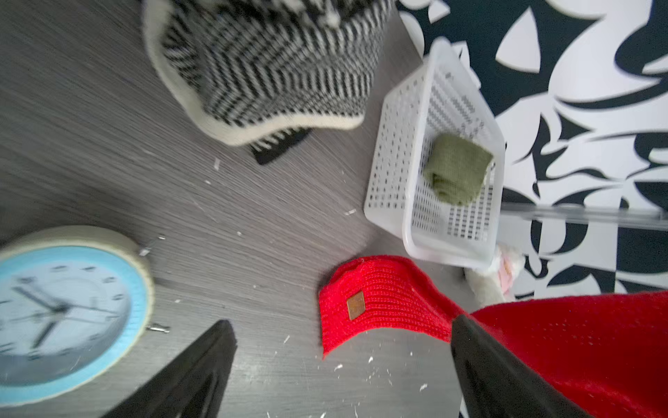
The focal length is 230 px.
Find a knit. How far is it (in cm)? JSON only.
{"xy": [455, 169], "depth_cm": 43.9}
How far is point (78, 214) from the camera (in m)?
0.165
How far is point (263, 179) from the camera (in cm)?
25.6
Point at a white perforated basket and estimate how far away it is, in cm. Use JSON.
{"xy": [437, 103], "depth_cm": 38.4}
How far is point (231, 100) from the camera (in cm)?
16.9
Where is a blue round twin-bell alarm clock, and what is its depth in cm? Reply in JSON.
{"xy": [75, 276], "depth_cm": 13.7}
